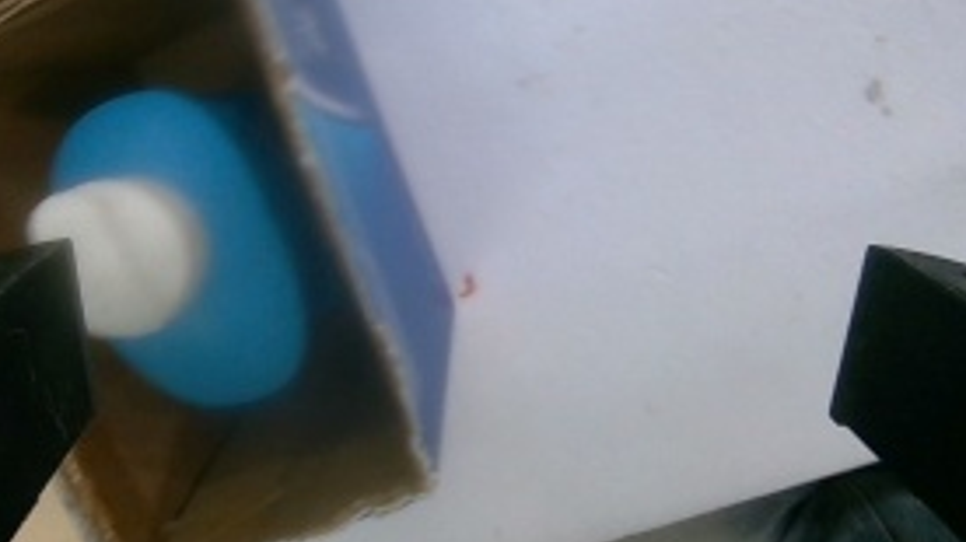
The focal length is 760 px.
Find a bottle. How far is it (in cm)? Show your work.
Position in the image: (225, 288)
Endpoints: (112, 103), (224, 408)
Size in pixels = √((224 − 112)² + (408 − 103)²) = 325 px
Real size ≈ 8.0 cm
Depth = focal length × real size ÷ size in pixels = 760 × 8.0 ÷ 325 = 18.7 cm
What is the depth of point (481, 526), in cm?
37.1
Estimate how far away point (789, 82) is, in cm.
31.5
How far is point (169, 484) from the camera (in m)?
0.25
